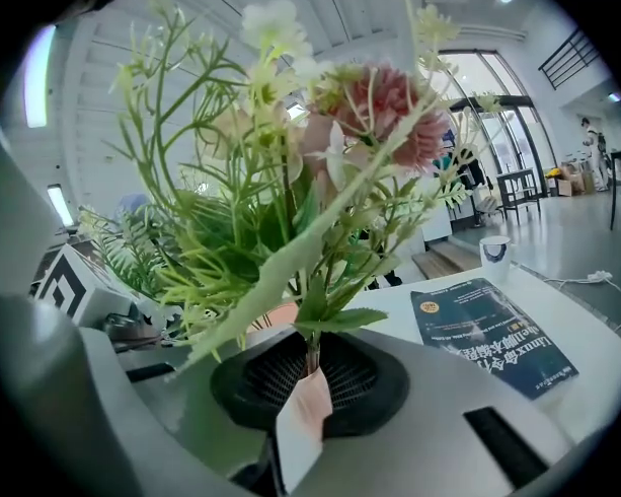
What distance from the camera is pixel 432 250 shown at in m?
2.188

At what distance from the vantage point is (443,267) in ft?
5.281

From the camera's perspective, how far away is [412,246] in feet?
7.921

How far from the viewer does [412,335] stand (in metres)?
0.185

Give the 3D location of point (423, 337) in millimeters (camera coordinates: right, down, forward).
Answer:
(159, 126, 170)

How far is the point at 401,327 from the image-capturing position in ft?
0.713

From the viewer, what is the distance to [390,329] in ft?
0.749

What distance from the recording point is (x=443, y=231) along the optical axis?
6.953ft

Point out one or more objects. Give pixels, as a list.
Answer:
- pink flower (386, 108)

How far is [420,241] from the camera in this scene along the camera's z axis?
2.338 m

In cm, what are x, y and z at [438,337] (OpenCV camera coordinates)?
(17.4, 12.2, 15.6)
